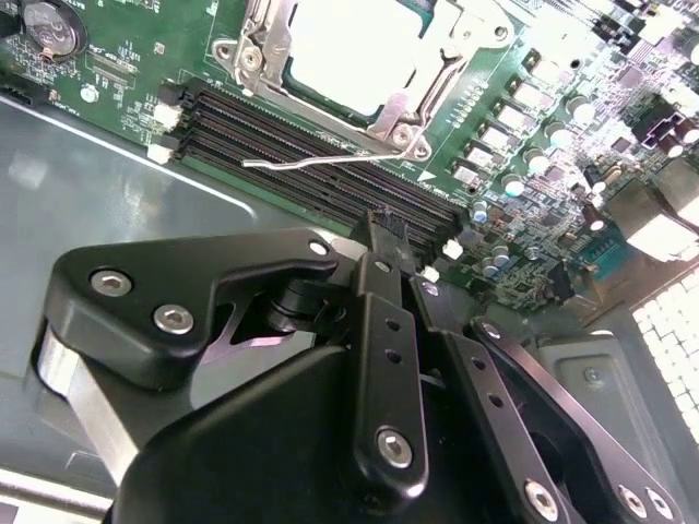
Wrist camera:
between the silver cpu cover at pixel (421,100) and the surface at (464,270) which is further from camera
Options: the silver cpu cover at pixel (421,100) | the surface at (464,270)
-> the surface at (464,270)
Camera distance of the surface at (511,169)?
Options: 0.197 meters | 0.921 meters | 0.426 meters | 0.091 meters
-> 0.197 meters
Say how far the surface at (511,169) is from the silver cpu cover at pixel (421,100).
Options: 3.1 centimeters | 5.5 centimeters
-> 5.5 centimeters
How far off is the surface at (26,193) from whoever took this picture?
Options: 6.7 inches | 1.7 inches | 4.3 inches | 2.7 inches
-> 6.7 inches
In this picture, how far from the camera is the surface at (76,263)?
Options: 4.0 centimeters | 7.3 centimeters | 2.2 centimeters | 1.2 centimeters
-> 7.3 centimeters
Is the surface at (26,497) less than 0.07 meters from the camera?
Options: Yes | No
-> No
